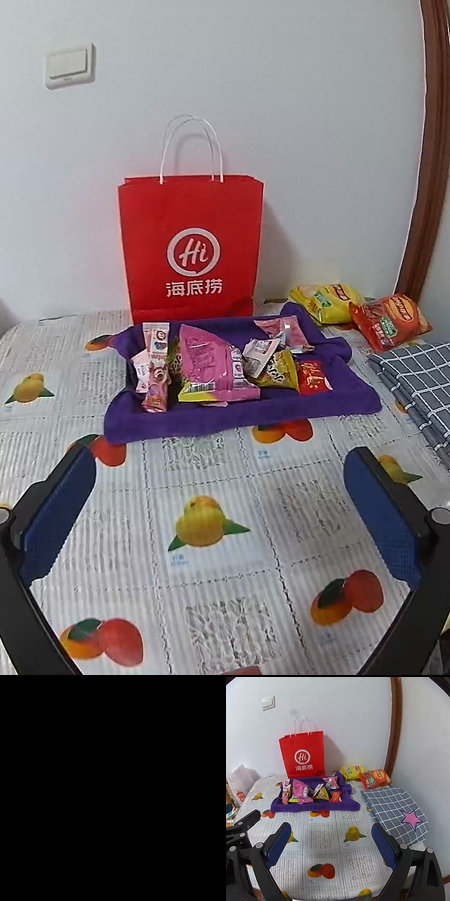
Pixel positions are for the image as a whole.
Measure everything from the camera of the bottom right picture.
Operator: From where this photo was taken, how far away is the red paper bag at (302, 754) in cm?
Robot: about 50.8 centimetres
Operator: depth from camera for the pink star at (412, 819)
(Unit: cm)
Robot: about 36.8 centimetres
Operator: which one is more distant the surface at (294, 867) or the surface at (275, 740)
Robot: the surface at (275, 740)
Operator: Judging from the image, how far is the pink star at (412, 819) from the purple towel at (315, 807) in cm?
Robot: about 42.6 centimetres
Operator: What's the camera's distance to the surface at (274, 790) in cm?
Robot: about 53.6 centimetres
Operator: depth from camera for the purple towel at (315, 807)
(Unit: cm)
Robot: about 42.5 centimetres
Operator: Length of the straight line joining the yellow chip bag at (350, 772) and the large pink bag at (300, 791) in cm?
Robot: about 32.3 centimetres
